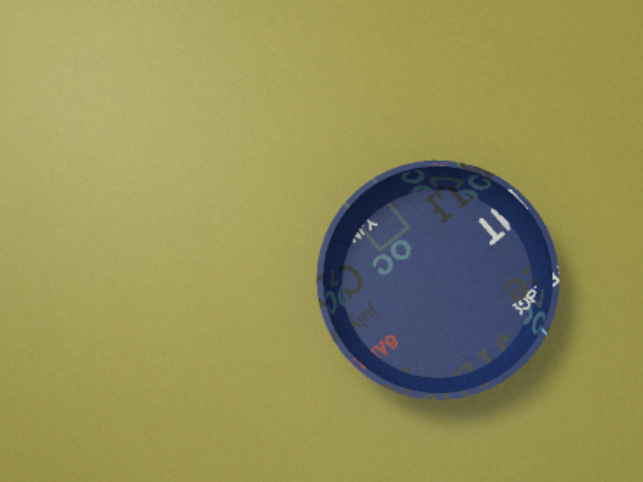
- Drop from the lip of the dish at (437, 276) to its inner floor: 1.0 centimeters
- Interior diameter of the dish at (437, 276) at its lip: 6.7 centimeters
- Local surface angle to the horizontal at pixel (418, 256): 0°
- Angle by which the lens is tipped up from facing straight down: 13°
